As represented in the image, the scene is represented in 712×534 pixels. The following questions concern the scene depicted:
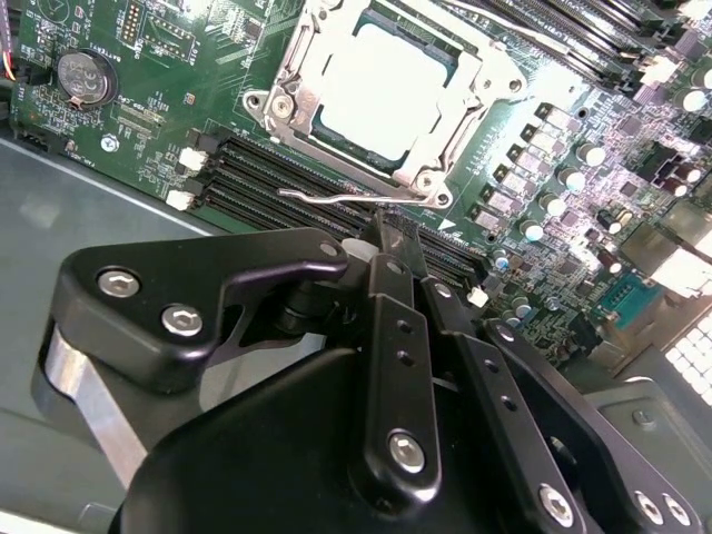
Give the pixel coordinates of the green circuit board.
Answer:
(134, 89)

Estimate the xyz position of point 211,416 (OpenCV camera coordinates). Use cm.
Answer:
(-2.1, 2.2, 6.3)

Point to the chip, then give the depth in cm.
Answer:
[379,96], 17.7 cm

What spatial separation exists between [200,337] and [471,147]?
0.16m

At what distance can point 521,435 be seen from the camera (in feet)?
0.25

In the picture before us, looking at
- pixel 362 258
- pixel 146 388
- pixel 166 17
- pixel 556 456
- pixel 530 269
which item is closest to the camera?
pixel 146 388

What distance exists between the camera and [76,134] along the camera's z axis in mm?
196

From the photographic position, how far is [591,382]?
0.23m

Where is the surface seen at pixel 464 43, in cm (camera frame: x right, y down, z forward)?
(4.3, -8.6, 17.1)

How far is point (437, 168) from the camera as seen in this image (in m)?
0.19

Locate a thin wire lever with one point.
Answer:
[327,199]

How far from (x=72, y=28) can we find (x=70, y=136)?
45mm

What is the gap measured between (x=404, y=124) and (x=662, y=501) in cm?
14.8

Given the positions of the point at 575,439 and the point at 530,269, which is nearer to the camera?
the point at 575,439

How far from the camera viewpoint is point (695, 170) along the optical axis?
0.18 m

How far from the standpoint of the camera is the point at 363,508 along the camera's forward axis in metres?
0.06

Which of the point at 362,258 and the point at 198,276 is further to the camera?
the point at 362,258

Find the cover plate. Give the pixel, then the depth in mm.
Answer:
[345,149], 192 mm

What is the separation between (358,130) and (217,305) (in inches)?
4.97

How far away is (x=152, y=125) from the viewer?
19.3 cm

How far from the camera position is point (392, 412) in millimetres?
68
